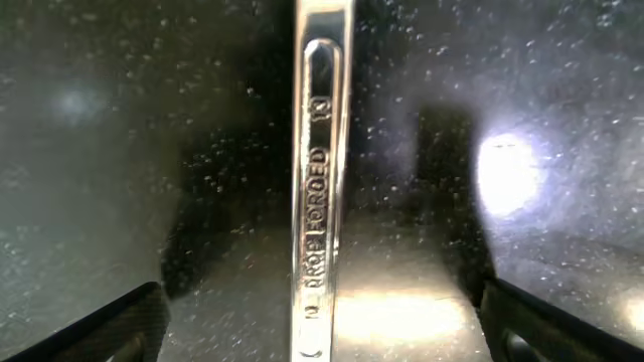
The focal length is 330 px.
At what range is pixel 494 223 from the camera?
9.2cm

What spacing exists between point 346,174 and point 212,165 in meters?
0.037

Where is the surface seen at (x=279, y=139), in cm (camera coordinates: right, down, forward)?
(-0.9, -1.1, 8.6)

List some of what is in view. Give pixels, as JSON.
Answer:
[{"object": "slim polished steel wrench", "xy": [321, 151]}]

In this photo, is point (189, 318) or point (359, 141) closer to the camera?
point (359, 141)

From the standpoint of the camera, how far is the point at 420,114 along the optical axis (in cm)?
8.3

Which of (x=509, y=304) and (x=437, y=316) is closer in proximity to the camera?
(x=509, y=304)

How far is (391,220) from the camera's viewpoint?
0.093 metres

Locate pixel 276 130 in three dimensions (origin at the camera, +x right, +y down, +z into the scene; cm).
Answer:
(-1.0, -1.4, 8.5)

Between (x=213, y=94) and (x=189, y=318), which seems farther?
(x=189, y=318)

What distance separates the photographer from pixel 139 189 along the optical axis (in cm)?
9.3

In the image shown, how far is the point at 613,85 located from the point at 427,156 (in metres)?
0.046

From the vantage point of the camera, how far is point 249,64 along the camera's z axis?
80 millimetres

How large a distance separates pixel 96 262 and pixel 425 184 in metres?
0.103

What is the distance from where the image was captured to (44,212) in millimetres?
98

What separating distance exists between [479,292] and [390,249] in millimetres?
32

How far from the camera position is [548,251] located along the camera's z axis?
0.308 feet

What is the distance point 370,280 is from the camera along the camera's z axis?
100 millimetres
